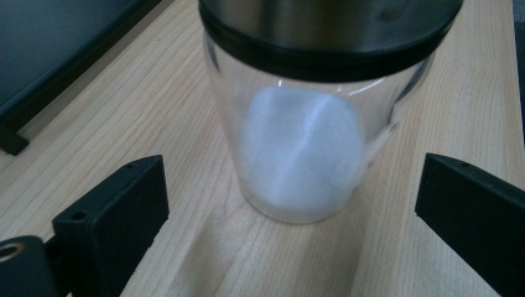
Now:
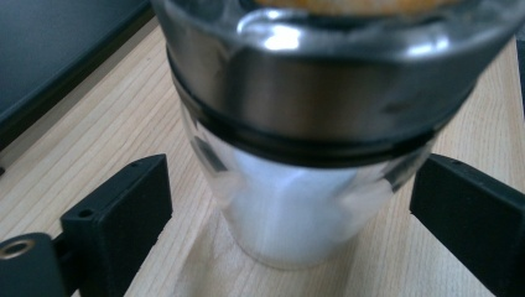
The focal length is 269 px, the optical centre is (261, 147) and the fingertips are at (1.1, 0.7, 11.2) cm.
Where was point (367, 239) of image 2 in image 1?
[368, 198]
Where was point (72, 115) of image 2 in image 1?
[88, 92]
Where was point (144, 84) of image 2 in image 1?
[155, 63]
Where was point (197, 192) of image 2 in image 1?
[209, 158]
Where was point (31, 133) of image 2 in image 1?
[51, 108]
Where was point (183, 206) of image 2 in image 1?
[196, 170]
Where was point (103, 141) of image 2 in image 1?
[119, 115]
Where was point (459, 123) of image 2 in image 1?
[457, 93]
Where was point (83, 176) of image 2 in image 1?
[102, 146]
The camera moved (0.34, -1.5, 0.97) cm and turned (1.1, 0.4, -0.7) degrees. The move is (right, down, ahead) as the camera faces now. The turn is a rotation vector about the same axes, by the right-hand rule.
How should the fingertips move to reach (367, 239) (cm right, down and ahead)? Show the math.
Match in image 1: (368, 198)
Lens distortion: small
Without the rotation = (368, 198) rotated by (-1.1, -0.4, 0.7) degrees = (366, 205)
Parallax in y = 205 - 239 = -34 px
Pixels from centre = 205 - 147 = 58 px
Depth = (focal length * move down - pixels from centre * move ahead) / parallax = (269 * (-1.5) - 58 * 0.97) / (-34) = (-403.5 - 56.26) / (-34) = -459.76 / (-34) = 13.5 cm
Right of the camera = (x - centre x) * depth / focal length = (367 - 261) * 13.5 / 269 = 5.3 cm
Down from the camera = (y - centre y) * depth / focal length = (239 - 147) * 13.5 / 269 = 4.6 cm
From the fingertips = (right, down, depth) - fingertips = (5.3, 4.6, 13.5) - (1.1, 0.7, 11.2) = (4.2, 3.9, 2.3) cm
Between the fingers? no
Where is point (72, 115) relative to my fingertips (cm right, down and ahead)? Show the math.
Match in image 1: (88, 92)
Lens distortion: small
Without the rotation = (88, 92) rotated by (-1.1, -0.4, 0.7) degrees = (87, 95)
Parallax in y = 95 - 115 = -20 px
Pixels from centre = 95 - 147 = -52 px
Depth = (focal length * move down - pixels from centre * move ahead) / parallax = (269 * (-1.5) - (-52) * 0.97) / (-20) = (-403.5 - (-50.44)) / (-20) = -353.06 / (-20) = 17.7 cm
Right of the camera ~ -12.6 cm
Down from the camera ~ -2.2 cm
From the fingertips = (right, down, depth) - fingertips = (-12.6, -2.2, 17.7) - (1.1, 0.7, 11.2) = (-13.7, -2.9, 6.5) cm
Between the fingers? no
